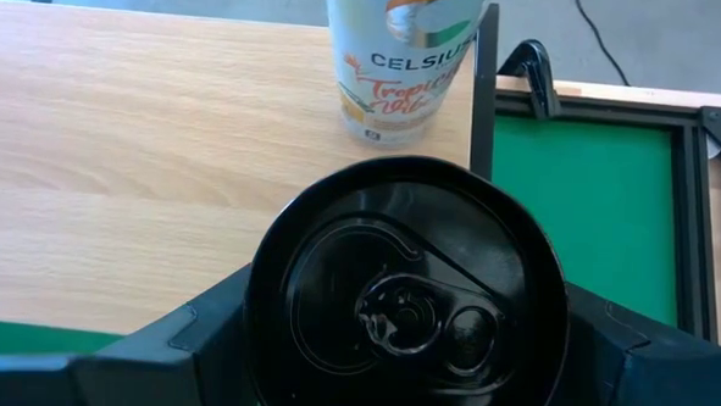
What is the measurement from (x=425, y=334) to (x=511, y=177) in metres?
0.346

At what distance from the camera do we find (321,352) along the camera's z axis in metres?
0.077

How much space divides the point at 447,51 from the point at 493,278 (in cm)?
8.6

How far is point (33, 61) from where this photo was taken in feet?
0.794

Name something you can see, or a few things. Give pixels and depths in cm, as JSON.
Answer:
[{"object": "wooden shelf", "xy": [153, 172], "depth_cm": 23.1}, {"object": "black can", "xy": [406, 311], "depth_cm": 7.6}]

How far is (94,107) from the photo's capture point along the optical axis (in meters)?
0.237

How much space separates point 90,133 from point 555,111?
0.372 metres

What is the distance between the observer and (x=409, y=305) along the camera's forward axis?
0.252 ft

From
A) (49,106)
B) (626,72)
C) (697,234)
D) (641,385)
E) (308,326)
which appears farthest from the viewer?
(626,72)

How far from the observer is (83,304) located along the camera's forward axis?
218mm

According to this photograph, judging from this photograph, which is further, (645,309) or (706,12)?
(706,12)

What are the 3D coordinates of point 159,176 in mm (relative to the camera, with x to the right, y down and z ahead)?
(-118, -16, 231)

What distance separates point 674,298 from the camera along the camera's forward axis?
1.197 feet

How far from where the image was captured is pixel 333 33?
0.149 metres

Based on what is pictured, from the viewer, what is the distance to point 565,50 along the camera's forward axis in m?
1.381

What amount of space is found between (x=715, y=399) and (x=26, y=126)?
1.033ft

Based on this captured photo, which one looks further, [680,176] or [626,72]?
[626,72]

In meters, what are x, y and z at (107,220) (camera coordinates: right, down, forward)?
(-0.146, 0.010, 0.226)
